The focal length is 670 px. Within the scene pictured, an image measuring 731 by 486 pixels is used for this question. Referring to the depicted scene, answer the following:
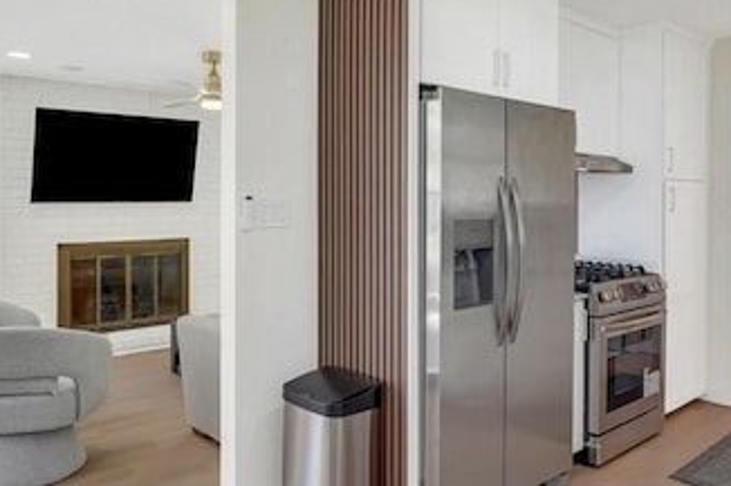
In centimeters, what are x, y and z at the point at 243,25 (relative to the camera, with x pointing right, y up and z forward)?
(-51, 92, 286)

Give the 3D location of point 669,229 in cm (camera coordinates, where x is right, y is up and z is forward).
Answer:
(192, 9, 408)

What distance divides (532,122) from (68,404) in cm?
272

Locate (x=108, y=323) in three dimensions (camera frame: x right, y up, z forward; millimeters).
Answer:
(-2409, -753, 6711)

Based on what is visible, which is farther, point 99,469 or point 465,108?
point 99,469

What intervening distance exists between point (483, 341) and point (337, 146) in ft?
3.49

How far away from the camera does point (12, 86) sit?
6.21m

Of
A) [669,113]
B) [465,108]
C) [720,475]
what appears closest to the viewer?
[465,108]

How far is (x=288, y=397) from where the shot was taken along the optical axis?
2855mm

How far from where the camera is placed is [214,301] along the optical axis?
7.35m

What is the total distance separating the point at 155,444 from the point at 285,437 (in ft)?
5.03

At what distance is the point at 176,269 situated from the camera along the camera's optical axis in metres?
7.15

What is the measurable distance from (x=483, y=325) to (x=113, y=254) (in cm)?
489

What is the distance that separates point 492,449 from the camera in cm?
287

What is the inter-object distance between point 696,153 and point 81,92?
5.39 metres

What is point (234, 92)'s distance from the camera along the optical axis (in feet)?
9.36

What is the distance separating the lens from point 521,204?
114 inches

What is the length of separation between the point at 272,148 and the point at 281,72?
341mm

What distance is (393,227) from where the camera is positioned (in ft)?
8.97

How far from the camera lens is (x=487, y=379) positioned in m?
2.83

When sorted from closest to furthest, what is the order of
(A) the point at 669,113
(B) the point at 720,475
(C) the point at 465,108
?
1. (C) the point at 465,108
2. (B) the point at 720,475
3. (A) the point at 669,113

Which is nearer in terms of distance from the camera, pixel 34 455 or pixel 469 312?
pixel 469 312
